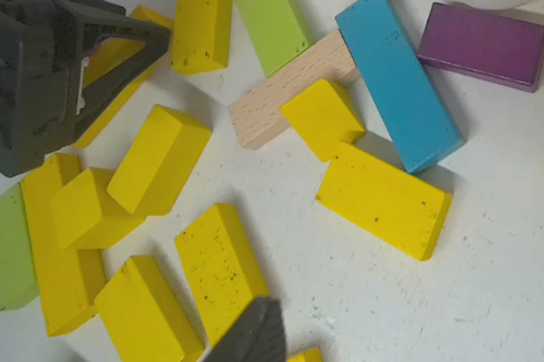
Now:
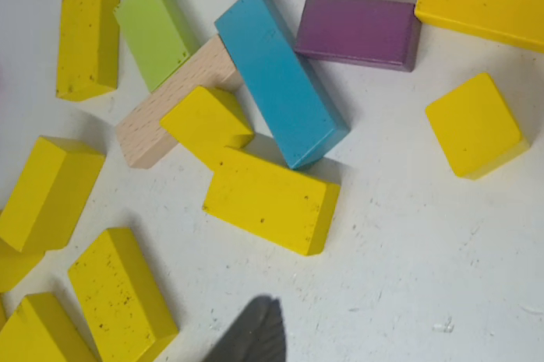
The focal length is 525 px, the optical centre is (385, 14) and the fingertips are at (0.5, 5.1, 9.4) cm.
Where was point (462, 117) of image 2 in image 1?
out of view
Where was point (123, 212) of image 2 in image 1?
[227, 189]
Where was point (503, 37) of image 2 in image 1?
out of view
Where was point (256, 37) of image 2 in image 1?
[378, 37]
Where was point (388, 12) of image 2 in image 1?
[518, 31]
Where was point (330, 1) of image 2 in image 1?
[457, 13]
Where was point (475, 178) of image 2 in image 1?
out of view
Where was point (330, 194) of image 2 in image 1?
[446, 203]
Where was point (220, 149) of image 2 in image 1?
[335, 143]
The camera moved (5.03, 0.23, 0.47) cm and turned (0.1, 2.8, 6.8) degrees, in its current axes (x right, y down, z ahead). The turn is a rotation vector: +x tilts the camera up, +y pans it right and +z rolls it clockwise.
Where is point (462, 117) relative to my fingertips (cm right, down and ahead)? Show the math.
Same point in image 1: out of view, so can't triangulate
Depth ≈ 20.8 cm
Right of the camera ≈ 3.0 cm
Down from the camera ≈ 3.8 cm
Offset = (right, down, depth) - fingertips = (3.0, 3.8, 20.8) - (0.5, 5.1, 9.4) = (2.5, -1.3, 11.4) cm
Would the fingertips close on that exact spot? no
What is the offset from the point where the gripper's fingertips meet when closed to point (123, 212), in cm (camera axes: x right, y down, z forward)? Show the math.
Same point in image 1: (227, 189)
Lens distortion: small
Corrected for the turn = (227, 189) rotated by (-0.1, -2.8, -6.8) degrees = (221, 212)
Disparity in x = 221 - 123 = 98 px
Pixels from centre = 221 - 385 = -164 px
Depth = (focal length × move right - pixels from centre × move ahead) / disparity = (525 × 5.03 - (-164) × 0.47) / 98 = (2640.75 - (-77.08)) / 98 = 2717.83 / 98 = 27.7 cm
Right of the camera ≈ -13.9 cm
Down from the camera ≈ 9.9 cm
Offset = (right, down, depth) - fingertips = (-13.9, 9.9, 27.7) - (0.5, 5.1, 9.4) = (-14.4, 4.8, 18.3) cm
Would the fingertips close on that exact spot? no
